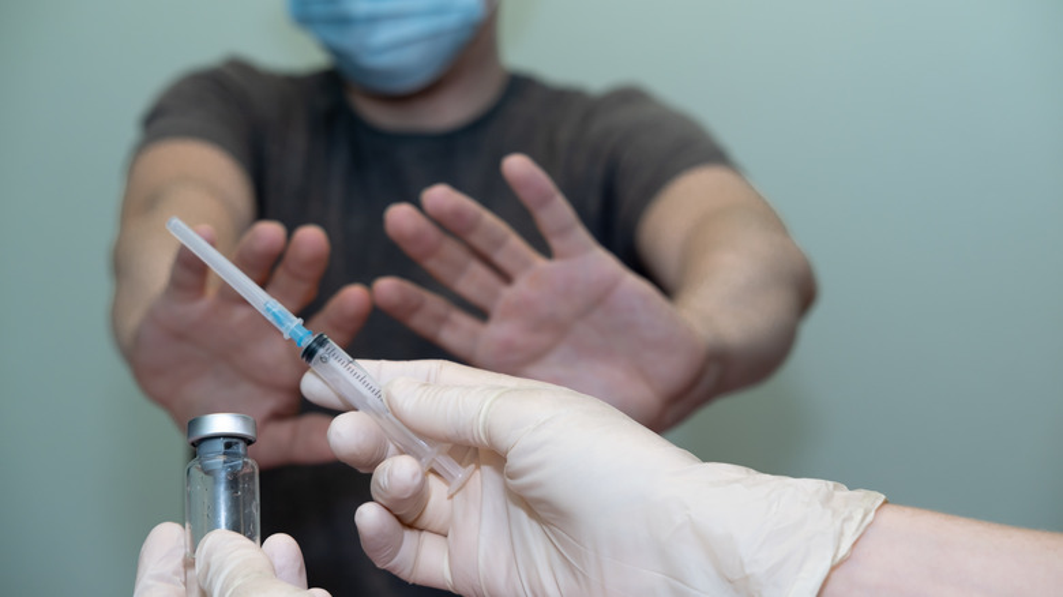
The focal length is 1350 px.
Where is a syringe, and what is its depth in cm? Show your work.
Location: (327, 361)
Edge pixels: (169, 220), (461, 484)
Apparent span = sqrt((461 - 169)^2 + (484 - 220)^2) = 394 px
Real span ≈ 12.3 cm
Distance from the camera = focal length * real span / apparent span = 1350 * 12.3 / 394 = 42.1 cm
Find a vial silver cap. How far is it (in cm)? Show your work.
Location: (222, 427)
Edge pixels: (188, 428), (255, 427)
Apparent span = sqrt((255 - 188)^2 + (428 - 427)^2) = 67 px
Real span ≈ 1.9 cm
Distance from the camera = focal length * real span / apparent span = 1350 * 1.9 / 67 = 38.3 cm
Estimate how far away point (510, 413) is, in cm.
39.5
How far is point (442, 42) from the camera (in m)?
0.617
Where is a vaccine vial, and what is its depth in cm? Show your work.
Location: (221, 481)
Edge pixels: (195, 593), (228, 413)
Apparent span = sqrt((228 - 195)^2 + (593 - 413)^2) = 183 px
Real span ≈ 5.3 cm
Distance from the camera = focal length * real span / apparent span = 1350 * 5.3 / 183 = 39.1 cm
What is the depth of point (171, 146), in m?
0.587
